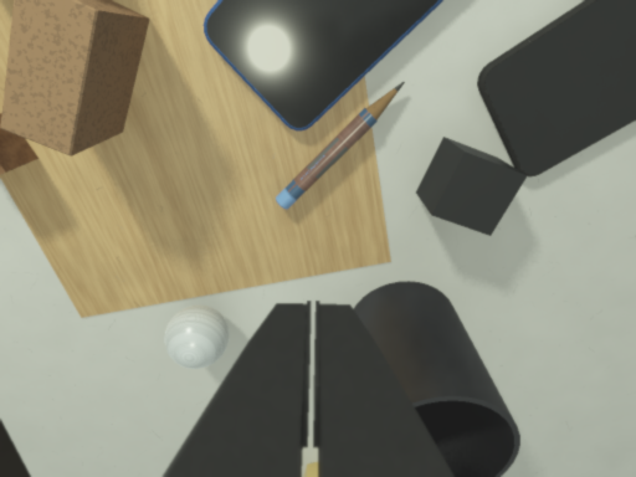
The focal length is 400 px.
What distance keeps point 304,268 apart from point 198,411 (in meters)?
0.169

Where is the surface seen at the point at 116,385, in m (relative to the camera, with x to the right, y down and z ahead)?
(-0.165, 0.120, 0.324)

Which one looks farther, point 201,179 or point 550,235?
point 550,235

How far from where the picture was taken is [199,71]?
221 mm

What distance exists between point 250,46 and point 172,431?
1.045ft

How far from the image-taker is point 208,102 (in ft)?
0.748

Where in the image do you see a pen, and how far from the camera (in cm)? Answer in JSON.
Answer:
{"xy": [334, 149], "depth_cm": 23.0}

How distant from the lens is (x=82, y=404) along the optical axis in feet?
1.094

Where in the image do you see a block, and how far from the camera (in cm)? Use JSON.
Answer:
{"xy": [468, 186], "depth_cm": 21.3}

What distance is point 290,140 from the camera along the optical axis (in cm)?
23.8

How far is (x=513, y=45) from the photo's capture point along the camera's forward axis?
217 millimetres

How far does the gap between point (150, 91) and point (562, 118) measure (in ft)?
0.768

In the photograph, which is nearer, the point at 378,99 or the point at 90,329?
the point at 378,99

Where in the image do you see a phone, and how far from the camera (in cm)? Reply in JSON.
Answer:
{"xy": [564, 85], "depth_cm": 21.9}

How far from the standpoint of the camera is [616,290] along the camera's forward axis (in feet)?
0.946

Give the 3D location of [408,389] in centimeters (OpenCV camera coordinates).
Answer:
(4.5, 7.6, 20.0)

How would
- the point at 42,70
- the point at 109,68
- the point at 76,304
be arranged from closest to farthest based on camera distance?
the point at 42,70 < the point at 109,68 < the point at 76,304

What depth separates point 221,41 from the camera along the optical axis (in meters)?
0.207

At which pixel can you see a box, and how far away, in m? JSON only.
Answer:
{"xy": [71, 71], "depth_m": 0.167}

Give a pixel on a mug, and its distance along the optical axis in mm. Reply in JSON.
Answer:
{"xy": [442, 374], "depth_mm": 203}

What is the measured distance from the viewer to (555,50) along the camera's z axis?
211 mm

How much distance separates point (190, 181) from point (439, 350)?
0.178 m
